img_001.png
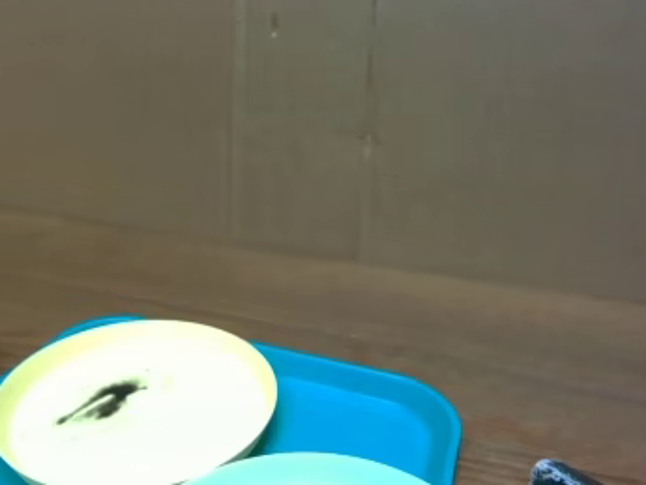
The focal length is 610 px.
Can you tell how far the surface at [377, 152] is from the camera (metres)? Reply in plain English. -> I'd say 0.612 m.
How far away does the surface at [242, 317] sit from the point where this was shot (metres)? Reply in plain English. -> Somewhere near 0.523 m.
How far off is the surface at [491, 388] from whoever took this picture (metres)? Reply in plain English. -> It's 0.444 m away.
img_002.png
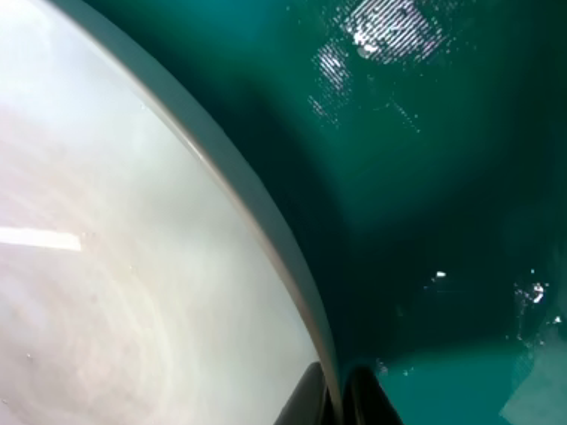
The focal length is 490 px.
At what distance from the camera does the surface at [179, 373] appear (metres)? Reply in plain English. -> Roughly 0.115 m from the viewpoint.
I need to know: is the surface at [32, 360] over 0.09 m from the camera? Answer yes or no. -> Yes.
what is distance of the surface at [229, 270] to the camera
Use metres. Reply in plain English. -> Approximately 0.095 m.
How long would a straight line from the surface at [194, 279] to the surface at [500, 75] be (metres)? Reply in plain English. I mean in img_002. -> ~0.068 m
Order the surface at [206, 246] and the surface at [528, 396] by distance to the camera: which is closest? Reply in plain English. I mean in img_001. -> The surface at [528, 396].
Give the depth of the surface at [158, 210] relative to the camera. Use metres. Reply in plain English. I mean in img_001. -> It's about 0.710 m away.
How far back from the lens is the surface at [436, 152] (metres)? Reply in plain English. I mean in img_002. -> The surface at [436, 152] sits about 0.074 m away.
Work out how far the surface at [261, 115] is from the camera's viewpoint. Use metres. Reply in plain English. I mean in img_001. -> Its depth is about 0.634 m.
